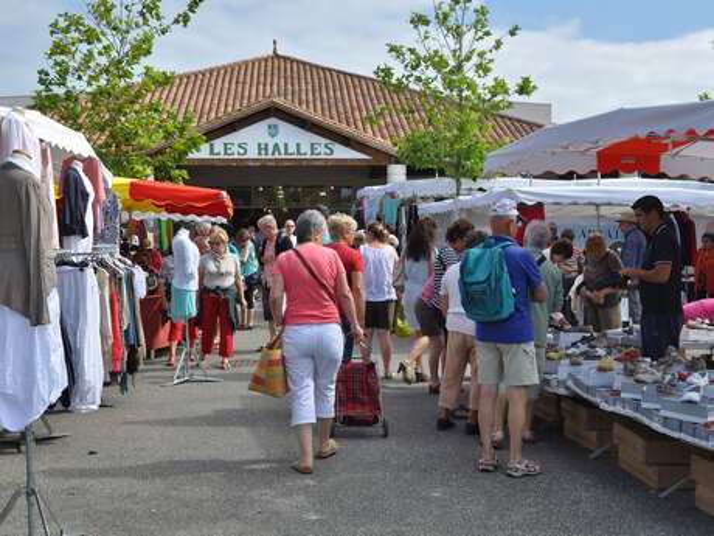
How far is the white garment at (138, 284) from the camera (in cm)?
873.4
